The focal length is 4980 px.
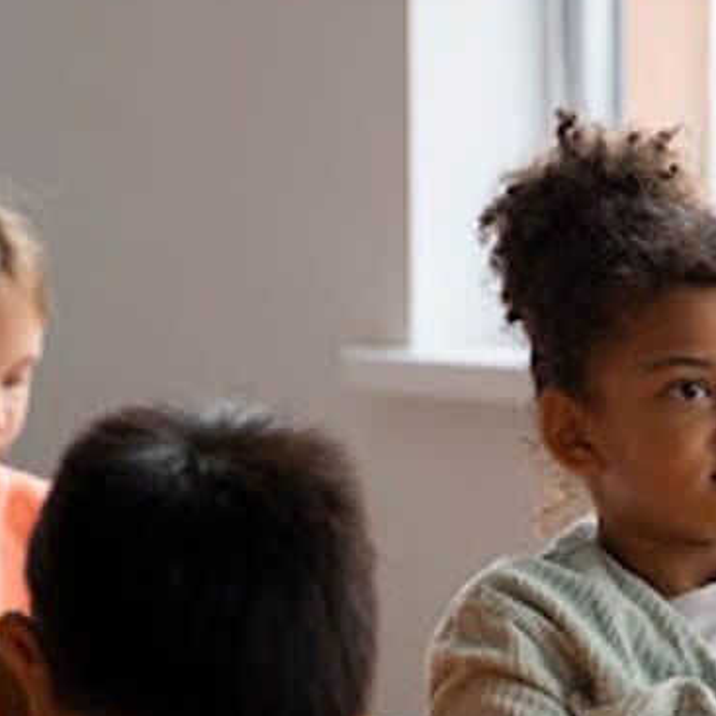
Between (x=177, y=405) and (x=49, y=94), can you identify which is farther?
(x=49, y=94)

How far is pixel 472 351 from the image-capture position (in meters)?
5.85

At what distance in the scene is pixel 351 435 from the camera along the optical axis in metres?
5.88

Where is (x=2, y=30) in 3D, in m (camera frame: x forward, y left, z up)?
(6.33, 0.45, 0.42)

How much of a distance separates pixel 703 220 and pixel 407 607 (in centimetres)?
234

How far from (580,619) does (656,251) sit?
283 mm

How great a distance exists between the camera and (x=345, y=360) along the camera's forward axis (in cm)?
583

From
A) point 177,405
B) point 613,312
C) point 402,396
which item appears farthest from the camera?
point 402,396

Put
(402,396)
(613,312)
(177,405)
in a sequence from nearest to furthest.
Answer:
1. (177,405)
2. (613,312)
3. (402,396)

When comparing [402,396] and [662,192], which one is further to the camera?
[402,396]

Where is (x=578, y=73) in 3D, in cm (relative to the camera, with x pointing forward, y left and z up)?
(602, -27, 34)

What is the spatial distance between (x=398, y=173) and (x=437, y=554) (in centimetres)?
45

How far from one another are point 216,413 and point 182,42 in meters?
3.43

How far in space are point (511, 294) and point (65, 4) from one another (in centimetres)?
268

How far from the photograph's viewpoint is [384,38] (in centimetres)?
580

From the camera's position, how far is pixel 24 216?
6263 mm

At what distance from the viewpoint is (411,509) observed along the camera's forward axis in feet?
19.1

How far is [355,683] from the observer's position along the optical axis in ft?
8.46

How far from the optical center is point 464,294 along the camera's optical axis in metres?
5.91

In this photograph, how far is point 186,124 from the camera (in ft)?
19.9

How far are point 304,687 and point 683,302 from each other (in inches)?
38.1

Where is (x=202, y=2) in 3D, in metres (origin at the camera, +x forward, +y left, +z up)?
(6.03, 0.19, 0.43)

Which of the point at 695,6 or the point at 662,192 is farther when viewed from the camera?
the point at 695,6
